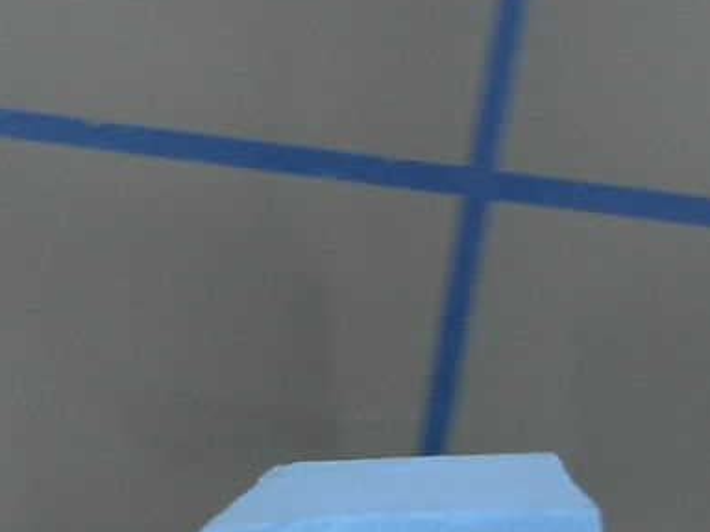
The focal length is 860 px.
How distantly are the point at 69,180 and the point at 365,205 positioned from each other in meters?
0.105

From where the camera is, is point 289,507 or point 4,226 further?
point 4,226

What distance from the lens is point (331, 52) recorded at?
0.304 metres

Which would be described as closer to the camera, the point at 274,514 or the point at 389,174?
the point at 274,514

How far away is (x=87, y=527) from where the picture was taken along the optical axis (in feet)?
0.955

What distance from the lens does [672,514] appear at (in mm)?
284

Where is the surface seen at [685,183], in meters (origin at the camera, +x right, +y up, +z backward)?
(0.113, 0.028, -0.295)

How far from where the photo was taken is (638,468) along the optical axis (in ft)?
0.936

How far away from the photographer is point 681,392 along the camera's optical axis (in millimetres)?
287

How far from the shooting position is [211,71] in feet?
0.997

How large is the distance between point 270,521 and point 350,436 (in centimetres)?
14.7

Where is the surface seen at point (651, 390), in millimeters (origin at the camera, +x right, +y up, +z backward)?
(99, -42, -288)

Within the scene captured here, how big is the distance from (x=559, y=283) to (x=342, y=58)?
4.29 inches

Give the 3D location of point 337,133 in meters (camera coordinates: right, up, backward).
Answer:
(-0.006, 0.046, -0.301)

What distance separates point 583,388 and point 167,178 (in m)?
0.160

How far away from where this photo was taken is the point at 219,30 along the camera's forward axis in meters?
0.306

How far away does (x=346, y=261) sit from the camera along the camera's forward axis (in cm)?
29.6

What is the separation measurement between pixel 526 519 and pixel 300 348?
16.1cm

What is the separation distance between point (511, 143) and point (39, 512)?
206 mm

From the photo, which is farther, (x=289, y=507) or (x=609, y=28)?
(x=609, y=28)

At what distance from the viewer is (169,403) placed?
0.293 meters
